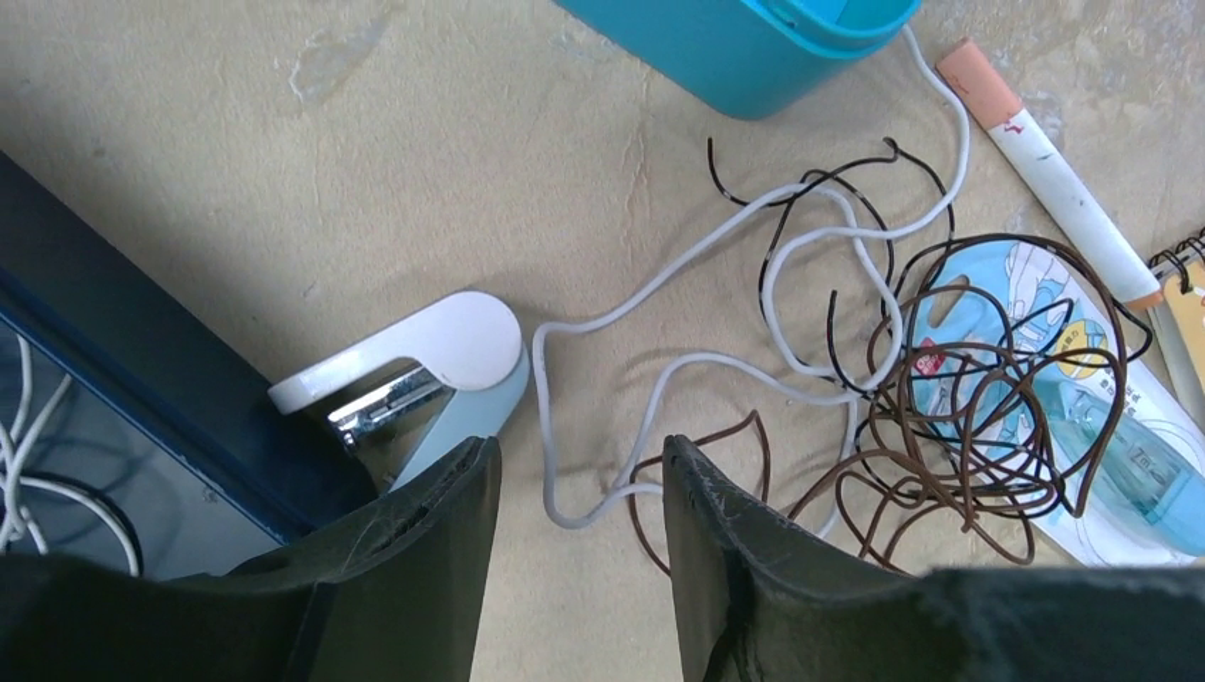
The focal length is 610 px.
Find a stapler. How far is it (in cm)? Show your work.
Position in the image: (458, 337)
Endpoints: (337, 435), (522, 341)
Apparent size = √((522 - 337)² + (435 - 341)²) = 208 px
True size ≈ 5.4 cm
Distance = focal length × true size / apparent size = 610 × 5.4 / 208 = 15.8 cm
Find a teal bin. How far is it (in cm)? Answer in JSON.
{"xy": [746, 50], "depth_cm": 15.6}
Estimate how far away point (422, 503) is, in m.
0.10
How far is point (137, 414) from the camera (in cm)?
11.5
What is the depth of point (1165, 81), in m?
0.23
